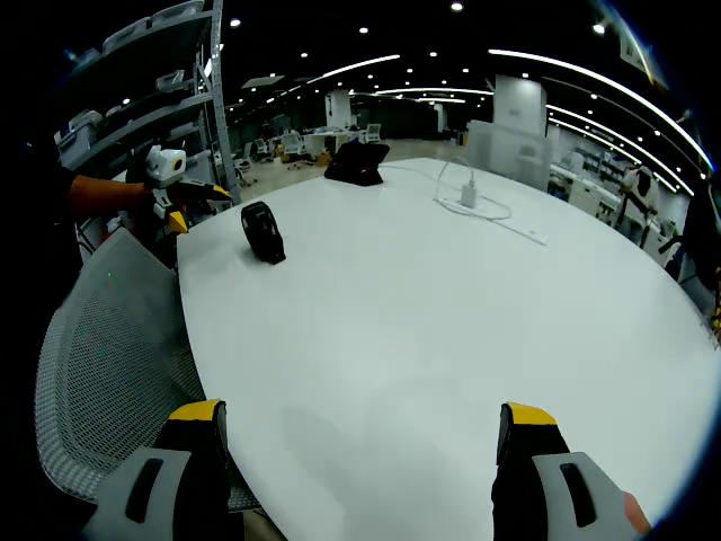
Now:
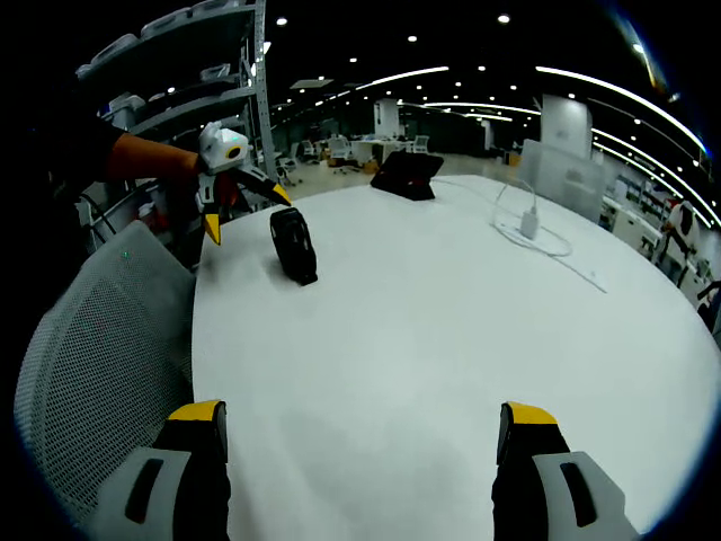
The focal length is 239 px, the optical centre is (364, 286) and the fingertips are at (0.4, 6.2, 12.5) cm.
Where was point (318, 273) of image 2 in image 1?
[286, 253]
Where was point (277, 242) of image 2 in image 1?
[248, 232]
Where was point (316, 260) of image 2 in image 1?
[282, 243]
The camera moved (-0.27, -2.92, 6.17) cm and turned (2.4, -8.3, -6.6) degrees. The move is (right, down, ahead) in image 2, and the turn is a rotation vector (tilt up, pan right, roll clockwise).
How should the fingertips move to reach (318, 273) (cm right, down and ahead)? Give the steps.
In image 1: (286, 253)
Lens distortion: too large to triangulate
Estimated depth ≈ 31.8 cm
Right of the camera = (x - centre x) · depth / focal length = (318 - 364) · 31.8 / 239 = -6.1 cm
Down from the camera = (y - centre y) · depth / focal length = (273 - 286) · 31.8 / 239 = -1.7 cm
Offset = (right, down, depth) - fingertips = (-6.1, -1.7, 31.8) - (0.4, 6.2, 12.5) = (-6.5, -7.9, 19.3) cm
Between the fingers? no
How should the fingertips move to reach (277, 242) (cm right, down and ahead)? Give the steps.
In image 1: (248, 232)
Lens distortion: too large to triangulate
Estimated depth ≈ 30.7 cm
Right of the camera ≈ -11.8 cm
Down from the camera ≈ -5.9 cm
Offset = (right, down, depth) - fingertips = (-11.8, -5.9, 30.7) - (0.4, 6.2, 12.5) = (-12.2, -12.1, 18.2) cm
Between the fingers? no
